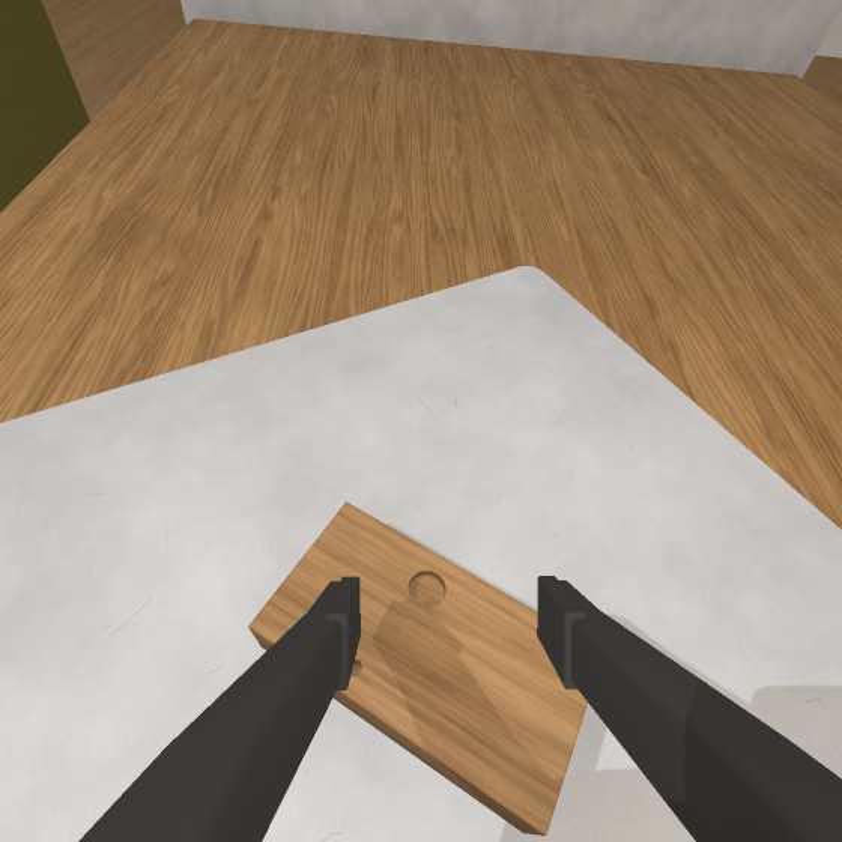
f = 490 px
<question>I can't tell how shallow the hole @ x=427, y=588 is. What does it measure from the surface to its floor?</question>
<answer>Roughly 0.5 cm.</answer>
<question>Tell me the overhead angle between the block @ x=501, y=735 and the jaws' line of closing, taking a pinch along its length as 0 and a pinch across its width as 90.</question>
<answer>Roughly 30 degrees.</answer>
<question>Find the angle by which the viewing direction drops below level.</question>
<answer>Roughly 51 degrees.</answer>
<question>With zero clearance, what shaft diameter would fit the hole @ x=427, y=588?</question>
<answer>Roughly 1.4 cm.</answer>
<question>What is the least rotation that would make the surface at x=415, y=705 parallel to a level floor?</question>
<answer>Roughly 0 degrees.</answer>
